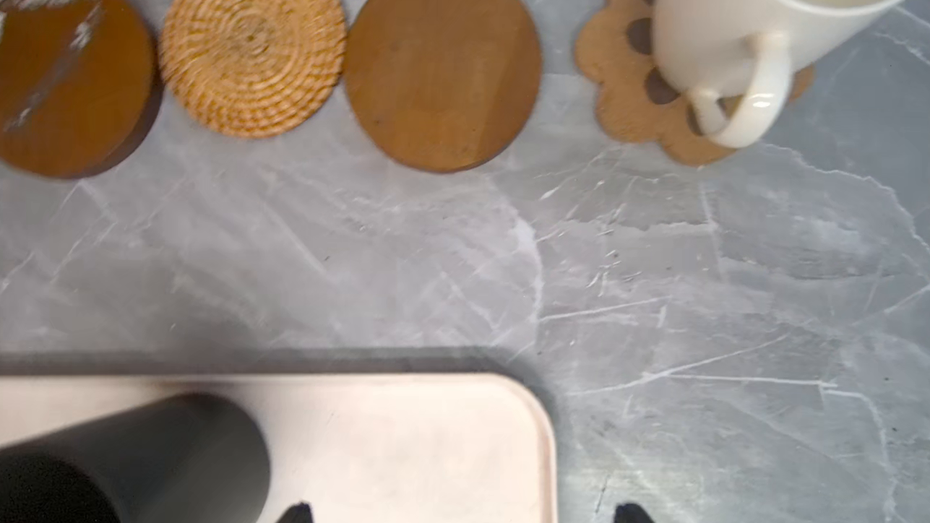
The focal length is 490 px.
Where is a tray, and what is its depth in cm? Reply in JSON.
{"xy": [418, 459], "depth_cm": 25.4}
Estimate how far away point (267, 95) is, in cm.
27.4
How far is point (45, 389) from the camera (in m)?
0.265
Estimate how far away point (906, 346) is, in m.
0.253
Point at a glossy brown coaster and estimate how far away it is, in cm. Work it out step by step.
Position in the image: (442, 68)
Endpoints: (347, 56), (540, 79)
Span in pixels = √((540 - 347)² + (79 - 56)²) = 194 px
Actual span ≈ 10.7 cm
Distance = focal length · actual span / span in pixels = 490 · 10.7 / 194 = 27.0 cm
